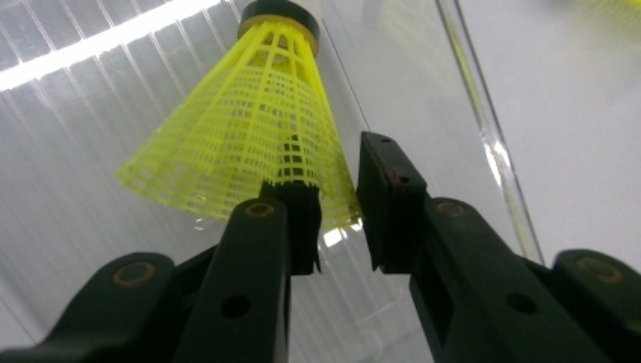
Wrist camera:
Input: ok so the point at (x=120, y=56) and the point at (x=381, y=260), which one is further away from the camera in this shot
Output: The point at (x=120, y=56).
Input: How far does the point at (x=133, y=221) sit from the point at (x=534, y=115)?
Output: 0.182 meters.
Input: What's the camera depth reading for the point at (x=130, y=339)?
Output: 0.047 meters.
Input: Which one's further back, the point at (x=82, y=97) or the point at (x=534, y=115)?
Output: The point at (x=534, y=115).
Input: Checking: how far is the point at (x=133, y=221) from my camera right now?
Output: 0.126 meters.
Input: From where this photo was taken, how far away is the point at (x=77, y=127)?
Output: 0.118 meters.
